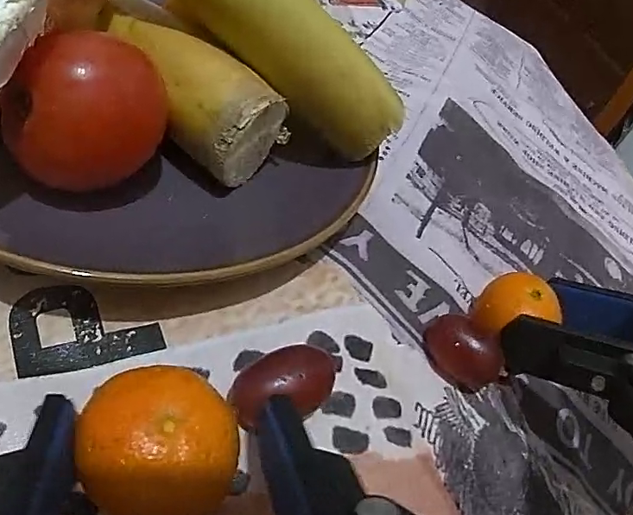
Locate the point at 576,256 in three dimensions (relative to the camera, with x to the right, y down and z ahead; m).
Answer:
(0.129, -0.002, 0.239)

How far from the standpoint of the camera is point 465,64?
0.298 meters

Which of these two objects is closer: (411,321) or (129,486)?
(129,486)

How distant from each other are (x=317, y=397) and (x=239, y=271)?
38mm

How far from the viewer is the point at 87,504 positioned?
10.6cm

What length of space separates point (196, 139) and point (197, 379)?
0.078 metres

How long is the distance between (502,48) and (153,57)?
27.3 centimetres

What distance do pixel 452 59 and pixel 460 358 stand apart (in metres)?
0.199

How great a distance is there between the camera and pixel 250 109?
152mm

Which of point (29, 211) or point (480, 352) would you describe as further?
point (480, 352)

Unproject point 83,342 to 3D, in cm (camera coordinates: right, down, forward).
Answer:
(-6.2, 2.3, 13.1)

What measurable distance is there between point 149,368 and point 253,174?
0.302ft

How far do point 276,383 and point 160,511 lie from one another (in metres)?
0.044

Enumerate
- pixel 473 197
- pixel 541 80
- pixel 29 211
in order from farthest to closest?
1. pixel 541 80
2. pixel 473 197
3. pixel 29 211

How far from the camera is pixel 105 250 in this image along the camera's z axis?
130 mm

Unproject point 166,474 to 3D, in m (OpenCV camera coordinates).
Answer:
(-0.028, 0.044, 0.097)

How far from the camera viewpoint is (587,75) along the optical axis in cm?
173.8

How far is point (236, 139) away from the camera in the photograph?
153 mm

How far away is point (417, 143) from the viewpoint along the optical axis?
237mm

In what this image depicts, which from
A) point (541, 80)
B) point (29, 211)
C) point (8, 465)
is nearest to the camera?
point (8, 465)

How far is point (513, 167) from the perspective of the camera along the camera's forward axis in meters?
0.261

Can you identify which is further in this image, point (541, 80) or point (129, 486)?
point (541, 80)

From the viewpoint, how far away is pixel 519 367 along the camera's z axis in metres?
0.165
